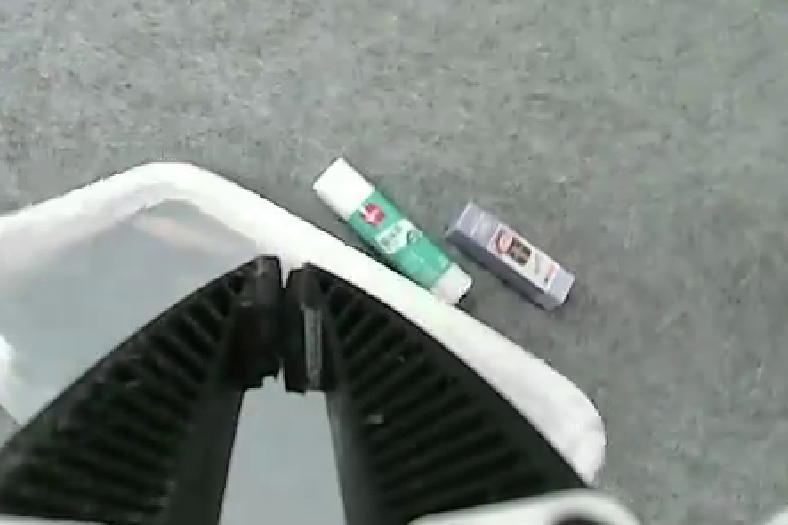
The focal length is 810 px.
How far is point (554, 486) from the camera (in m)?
0.08
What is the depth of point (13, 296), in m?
0.32
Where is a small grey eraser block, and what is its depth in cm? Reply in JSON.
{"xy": [509, 253], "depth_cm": 36.5}
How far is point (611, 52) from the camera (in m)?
0.44
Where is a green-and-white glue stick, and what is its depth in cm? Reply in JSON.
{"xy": [394, 234], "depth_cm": 35.1}
